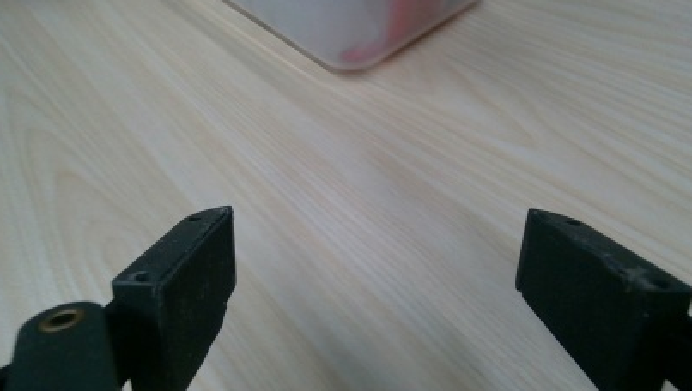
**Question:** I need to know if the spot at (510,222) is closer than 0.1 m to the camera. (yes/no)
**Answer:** no

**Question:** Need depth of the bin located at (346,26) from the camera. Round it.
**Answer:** 18 cm

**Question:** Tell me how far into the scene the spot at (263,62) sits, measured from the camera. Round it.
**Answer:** 22 cm

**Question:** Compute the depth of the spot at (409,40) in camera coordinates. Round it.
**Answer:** 21 cm

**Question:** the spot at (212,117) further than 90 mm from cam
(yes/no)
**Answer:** yes

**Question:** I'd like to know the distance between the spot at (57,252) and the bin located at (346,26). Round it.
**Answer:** 16 cm

